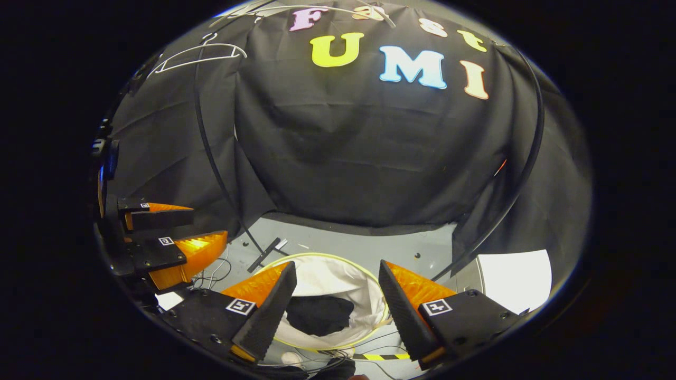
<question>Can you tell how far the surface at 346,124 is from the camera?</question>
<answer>About 755mm from the camera.</answer>
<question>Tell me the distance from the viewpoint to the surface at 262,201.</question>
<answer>It's about 1096mm away.</answer>
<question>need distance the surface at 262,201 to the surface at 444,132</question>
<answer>The distance is about 1213mm.</answer>
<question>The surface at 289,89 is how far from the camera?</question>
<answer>The depth is 693mm.</answer>
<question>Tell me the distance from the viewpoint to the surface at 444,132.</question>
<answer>Roughly 677mm.</answer>
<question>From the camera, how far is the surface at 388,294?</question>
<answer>106mm from the camera.</answer>
